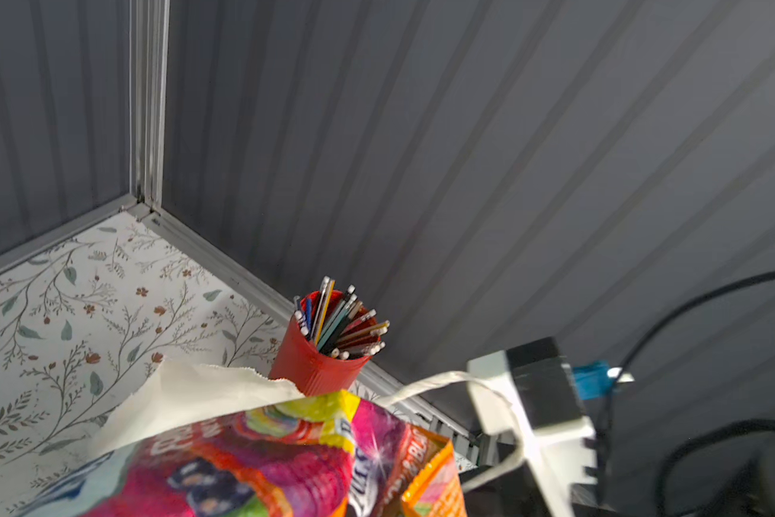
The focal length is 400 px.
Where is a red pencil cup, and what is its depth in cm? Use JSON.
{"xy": [319, 373], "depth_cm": 45.8}
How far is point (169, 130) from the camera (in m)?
0.65
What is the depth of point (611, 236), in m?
0.44
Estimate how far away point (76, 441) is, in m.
0.44
